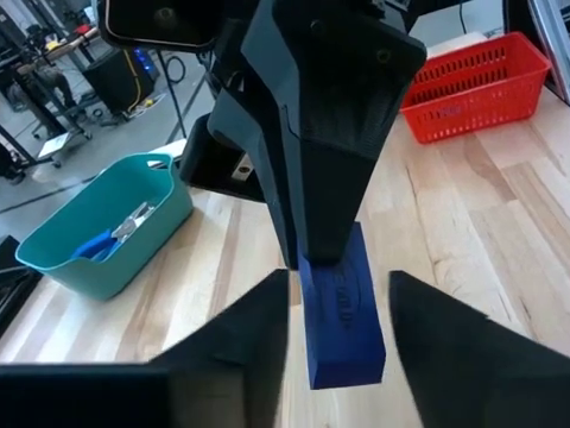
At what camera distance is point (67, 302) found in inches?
19.95

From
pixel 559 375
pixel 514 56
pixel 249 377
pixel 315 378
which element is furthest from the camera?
pixel 514 56

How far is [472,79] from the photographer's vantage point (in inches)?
19.01

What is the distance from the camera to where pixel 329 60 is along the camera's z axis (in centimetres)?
12.4

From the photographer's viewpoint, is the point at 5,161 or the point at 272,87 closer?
the point at 272,87

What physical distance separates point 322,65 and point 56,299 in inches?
21.04

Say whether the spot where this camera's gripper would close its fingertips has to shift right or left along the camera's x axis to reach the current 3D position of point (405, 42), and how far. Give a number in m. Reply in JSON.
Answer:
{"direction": "right", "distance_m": 0.024}

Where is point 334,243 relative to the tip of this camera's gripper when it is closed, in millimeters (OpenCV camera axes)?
(-1, -12, 2)

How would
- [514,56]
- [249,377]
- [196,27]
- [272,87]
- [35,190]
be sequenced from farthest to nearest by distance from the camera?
[35,190]
[514,56]
[196,27]
[272,87]
[249,377]

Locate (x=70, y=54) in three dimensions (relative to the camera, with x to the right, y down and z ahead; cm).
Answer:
(-207.3, -154.8, 381.2)

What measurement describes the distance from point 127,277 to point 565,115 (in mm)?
526

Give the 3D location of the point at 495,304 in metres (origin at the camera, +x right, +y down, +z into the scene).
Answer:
(0.155, 0.067, 0.273)

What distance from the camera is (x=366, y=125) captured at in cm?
12.5

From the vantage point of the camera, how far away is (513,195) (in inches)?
13.43

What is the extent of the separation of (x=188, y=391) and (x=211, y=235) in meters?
0.453

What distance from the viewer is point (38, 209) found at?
310.1cm

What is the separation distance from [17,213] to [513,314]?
378.8cm

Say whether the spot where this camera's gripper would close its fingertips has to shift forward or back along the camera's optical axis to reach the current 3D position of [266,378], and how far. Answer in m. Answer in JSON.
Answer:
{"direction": "back", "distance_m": 0.034}

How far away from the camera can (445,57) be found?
0.478 m

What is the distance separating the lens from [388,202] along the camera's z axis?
1.311ft

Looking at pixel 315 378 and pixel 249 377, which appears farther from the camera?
pixel 315 378

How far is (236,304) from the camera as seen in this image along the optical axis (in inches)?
3.25

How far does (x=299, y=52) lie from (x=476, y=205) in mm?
293

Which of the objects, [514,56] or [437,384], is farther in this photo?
[514,56]

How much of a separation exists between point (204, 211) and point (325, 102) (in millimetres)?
435

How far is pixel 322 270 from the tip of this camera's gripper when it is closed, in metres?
0.006

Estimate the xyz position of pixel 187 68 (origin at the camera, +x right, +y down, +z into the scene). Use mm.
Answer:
(-1057, -1577, 4223)
